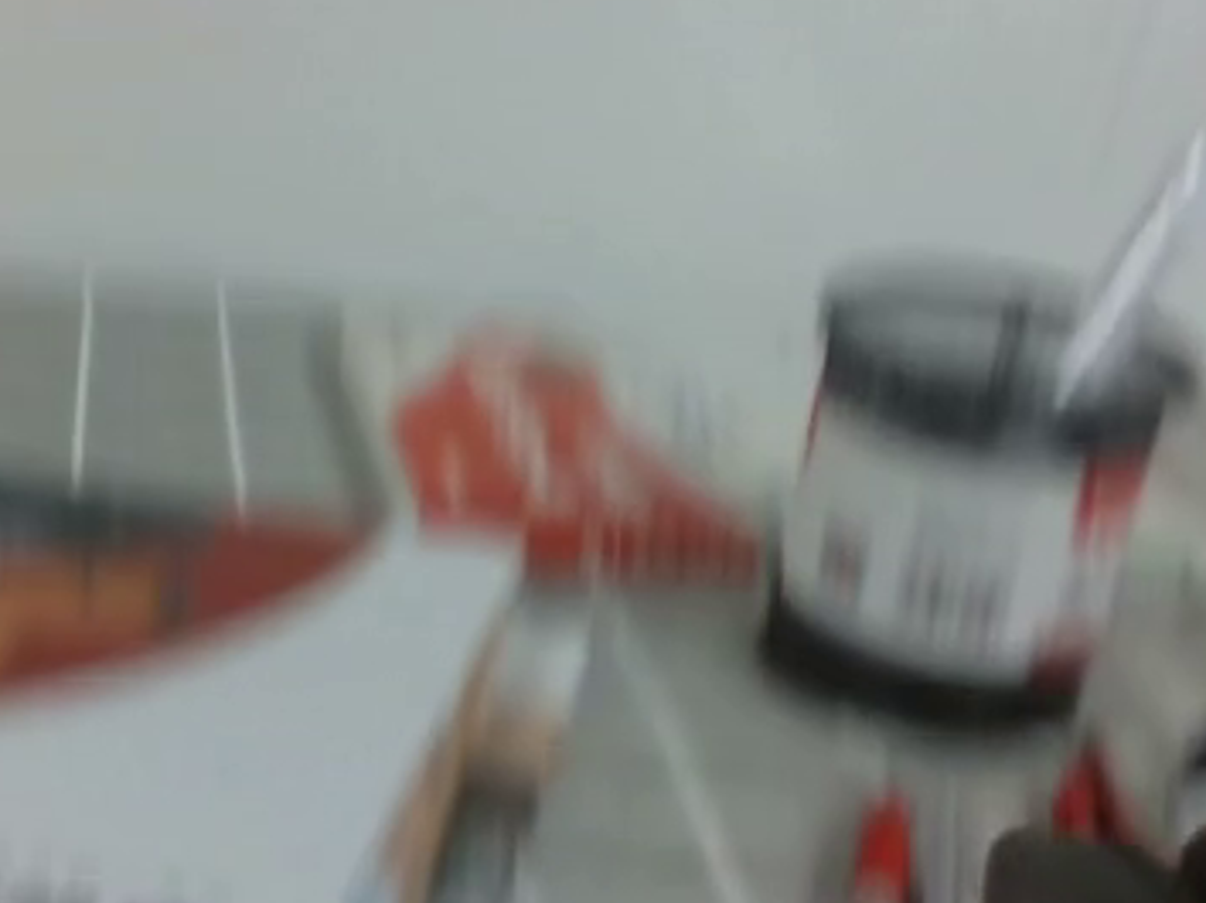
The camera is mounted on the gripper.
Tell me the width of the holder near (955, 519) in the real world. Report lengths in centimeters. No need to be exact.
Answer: 8
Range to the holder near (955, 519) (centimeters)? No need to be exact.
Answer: 49
